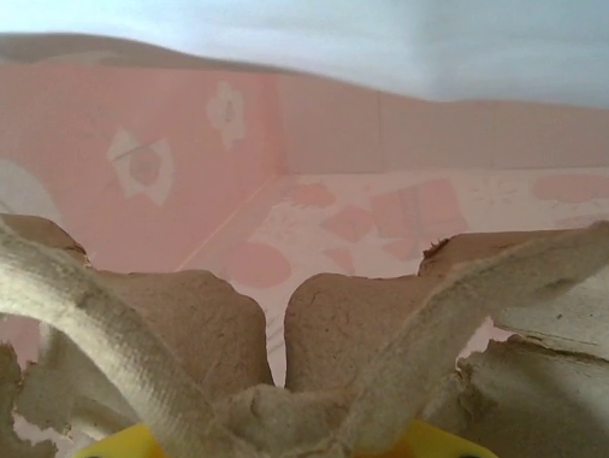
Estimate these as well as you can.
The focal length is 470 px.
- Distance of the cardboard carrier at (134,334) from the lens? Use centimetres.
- Roughly 5.6 cm from the viewpoint.
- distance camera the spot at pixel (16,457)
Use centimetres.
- Its depth is about 10.0 cm.
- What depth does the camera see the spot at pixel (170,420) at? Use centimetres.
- Maybe 5.6 cm.
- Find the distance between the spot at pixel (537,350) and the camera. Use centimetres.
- I'd estimate 9.4 cm.
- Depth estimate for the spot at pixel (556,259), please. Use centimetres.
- 7.0 cm from the camera.
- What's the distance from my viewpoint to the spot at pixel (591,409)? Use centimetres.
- About 9.0 cm.
